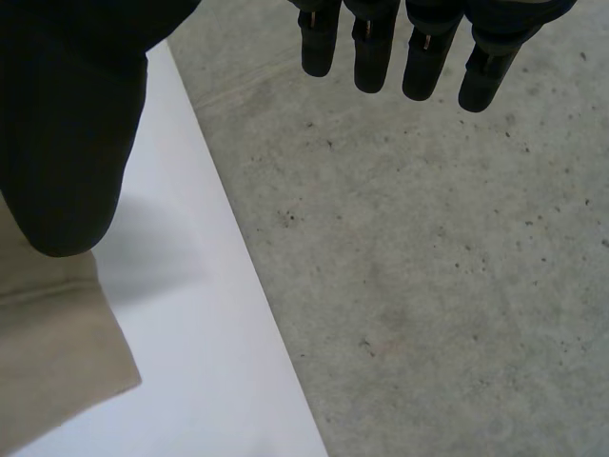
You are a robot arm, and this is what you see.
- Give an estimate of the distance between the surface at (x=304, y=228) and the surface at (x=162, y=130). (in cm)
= 23.0
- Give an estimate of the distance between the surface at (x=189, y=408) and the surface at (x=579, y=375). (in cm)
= 49.5
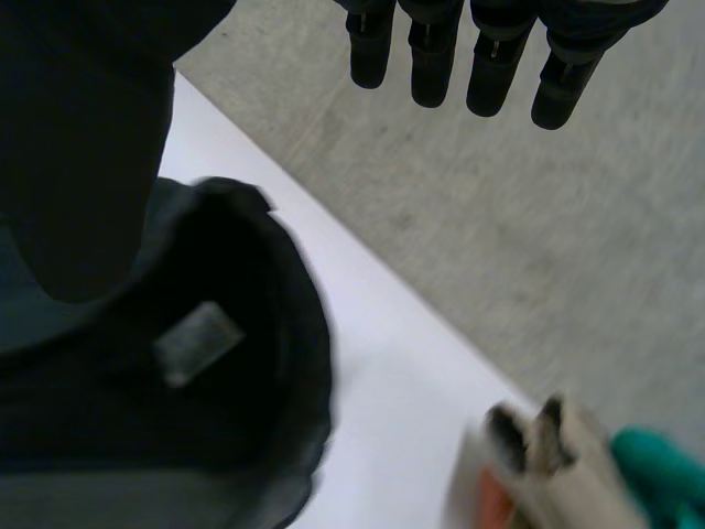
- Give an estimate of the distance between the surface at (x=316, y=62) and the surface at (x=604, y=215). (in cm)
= 46.2
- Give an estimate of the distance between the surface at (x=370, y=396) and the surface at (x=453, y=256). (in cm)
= 31.5
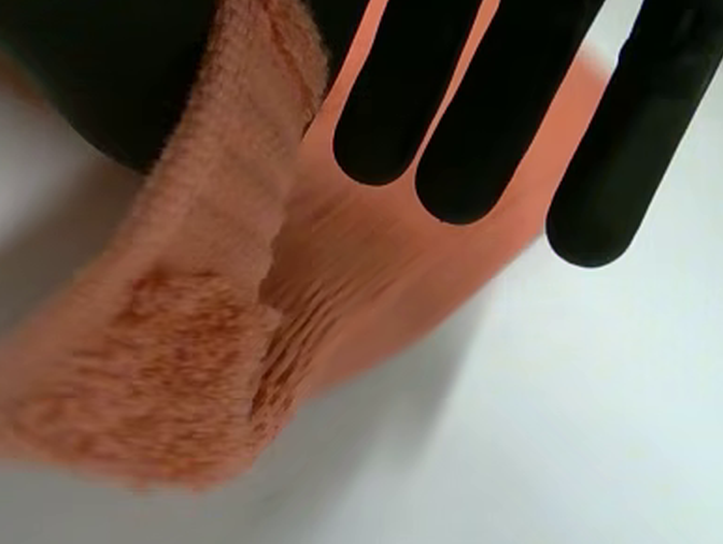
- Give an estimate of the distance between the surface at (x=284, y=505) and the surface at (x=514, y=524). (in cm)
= 6.2
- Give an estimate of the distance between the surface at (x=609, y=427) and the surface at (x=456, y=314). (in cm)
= 6.0
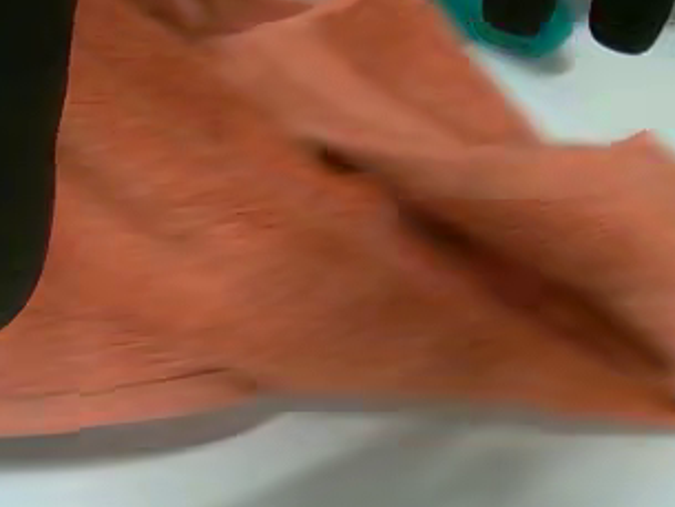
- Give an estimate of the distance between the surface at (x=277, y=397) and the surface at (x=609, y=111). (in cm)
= 25.8
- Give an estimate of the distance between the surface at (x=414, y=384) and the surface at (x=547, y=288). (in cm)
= 6.2
